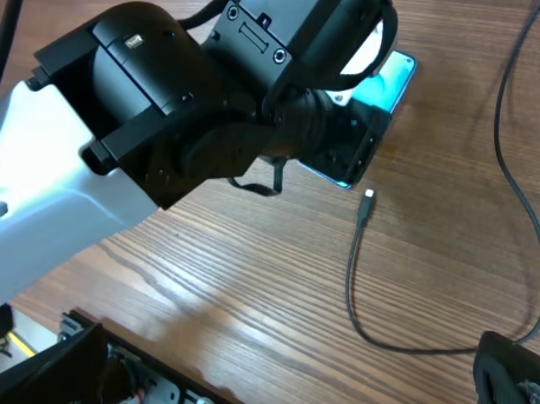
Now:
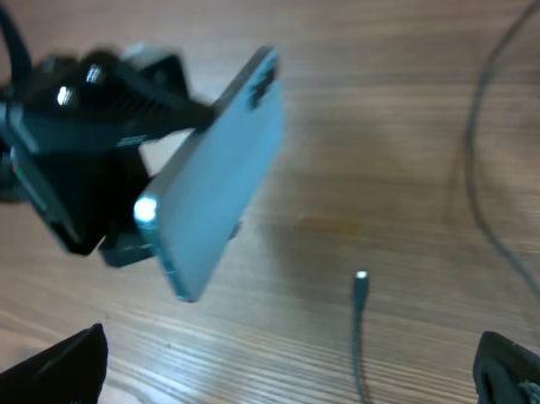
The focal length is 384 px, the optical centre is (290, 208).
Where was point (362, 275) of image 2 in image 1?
[370, 193]
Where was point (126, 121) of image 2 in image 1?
moved
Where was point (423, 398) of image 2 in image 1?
[405, 315]
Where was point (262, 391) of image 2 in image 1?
[257, 289]
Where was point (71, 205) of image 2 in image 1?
moved
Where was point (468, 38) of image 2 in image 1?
out of view
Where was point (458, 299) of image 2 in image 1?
[458, 230]
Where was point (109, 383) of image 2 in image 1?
[119, 261]
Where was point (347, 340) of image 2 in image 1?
[344, 253]
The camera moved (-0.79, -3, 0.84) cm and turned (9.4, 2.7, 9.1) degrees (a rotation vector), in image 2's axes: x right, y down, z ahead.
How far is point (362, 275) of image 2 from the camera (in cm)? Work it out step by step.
In image 1: (370, 193)
Lens distortion: small
With the camera's turn undone = (370, 193) rotated by (-9.4, -2.7, -9.1) degrees = (353, 245)
Shift in y = 245 − 275 = -30 px
Pixels from centre = 245 − 208 = 37 px
Depth = (focal length × move down − pixels from centre × move ahead) / shift = (384 × (-3) − 37 × 0.84) / (-30) = (-1152 − 31.08) / (-30) = -1183.08 / (-30) = 39.4 cm
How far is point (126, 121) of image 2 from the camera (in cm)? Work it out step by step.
In image 1: it moved, so can't triangulate
Depth by eye ≈ 16.7 cm
